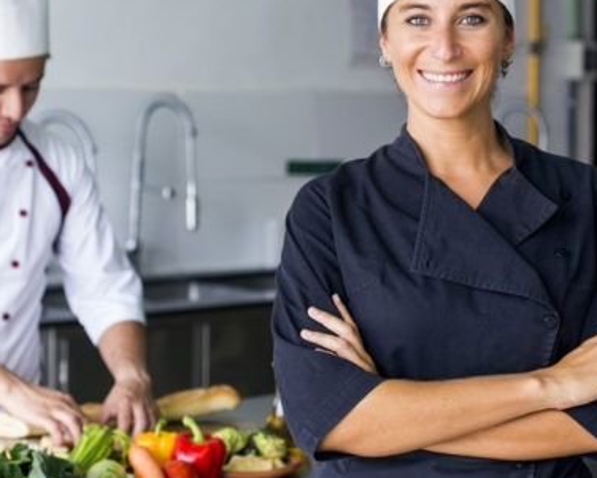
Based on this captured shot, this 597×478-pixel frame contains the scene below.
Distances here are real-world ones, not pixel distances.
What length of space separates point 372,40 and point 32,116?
138 cm

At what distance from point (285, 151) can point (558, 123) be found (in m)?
1.46

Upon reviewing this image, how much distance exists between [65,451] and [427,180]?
0.84 m

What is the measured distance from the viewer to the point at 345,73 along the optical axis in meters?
5.23

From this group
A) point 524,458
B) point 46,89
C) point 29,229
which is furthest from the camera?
point 46,89

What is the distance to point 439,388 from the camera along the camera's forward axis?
1.68 m

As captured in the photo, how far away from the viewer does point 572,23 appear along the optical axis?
612cm

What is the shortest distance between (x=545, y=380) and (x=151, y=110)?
2909 mm

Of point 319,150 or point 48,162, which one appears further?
point 319,150

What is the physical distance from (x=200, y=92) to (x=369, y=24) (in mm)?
755

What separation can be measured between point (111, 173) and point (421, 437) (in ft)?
9.88

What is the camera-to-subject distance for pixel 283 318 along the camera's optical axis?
5.80 ft

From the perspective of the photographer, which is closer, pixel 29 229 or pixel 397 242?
pixel 397 242

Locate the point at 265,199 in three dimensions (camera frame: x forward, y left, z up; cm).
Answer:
(502, 10, 13)

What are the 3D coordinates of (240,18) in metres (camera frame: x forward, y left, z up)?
(4.90, 0.18, 0.69)

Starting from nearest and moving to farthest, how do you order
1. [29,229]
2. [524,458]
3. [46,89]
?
1. [524,458]
2. [29,229]
3. [46,89]

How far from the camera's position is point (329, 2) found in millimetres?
5145

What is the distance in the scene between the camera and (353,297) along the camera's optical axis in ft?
5.69

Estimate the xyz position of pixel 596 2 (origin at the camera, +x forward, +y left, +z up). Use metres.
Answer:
(7.71, -1.45, 1.16)

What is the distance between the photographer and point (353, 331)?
1717 mm

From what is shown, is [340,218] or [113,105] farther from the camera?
[113,105]

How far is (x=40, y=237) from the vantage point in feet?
9.37

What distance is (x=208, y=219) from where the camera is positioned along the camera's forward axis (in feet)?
16.0
